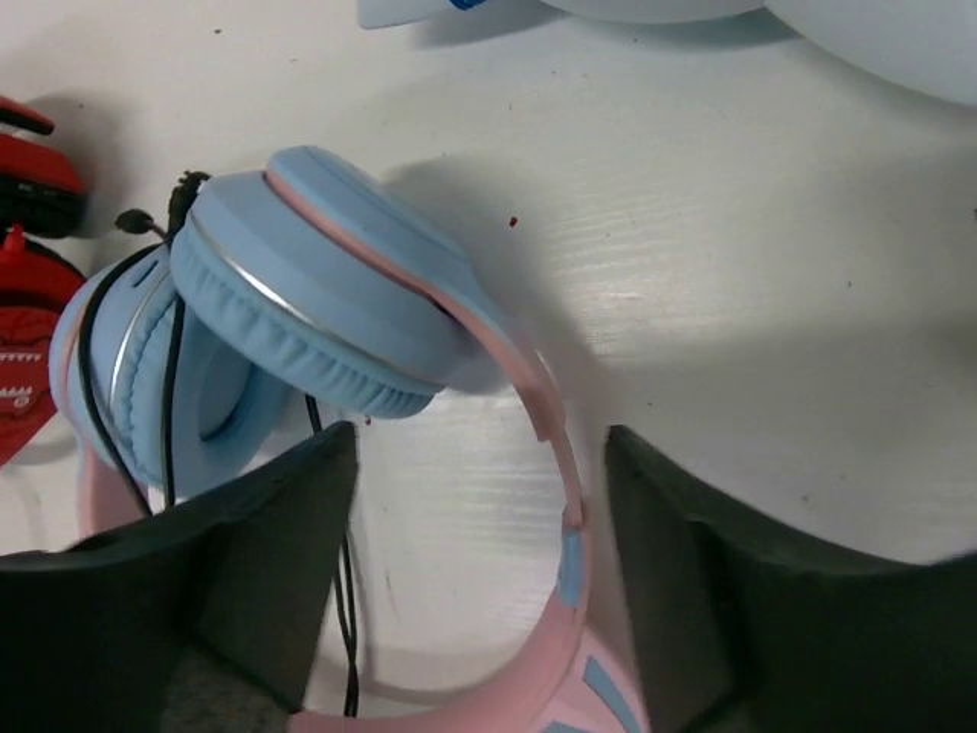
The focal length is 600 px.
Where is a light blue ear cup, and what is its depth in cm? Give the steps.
Position in the image: (351, 336)
Endpoints: (189, 217), (430, 397)
Size in the image = sqrt((430 - 189)^2 + (397 - 217)^2) = 301 px
True size ≈ 7.8 cm
Depth = focal length * true size / size in the image = 600 * 7.8 / 301 = 15.5 cm
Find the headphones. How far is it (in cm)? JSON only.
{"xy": [321, 289], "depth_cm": 14.7}
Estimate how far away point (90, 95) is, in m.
0.272
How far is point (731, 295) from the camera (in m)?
0.178
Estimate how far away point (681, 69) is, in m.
0.179
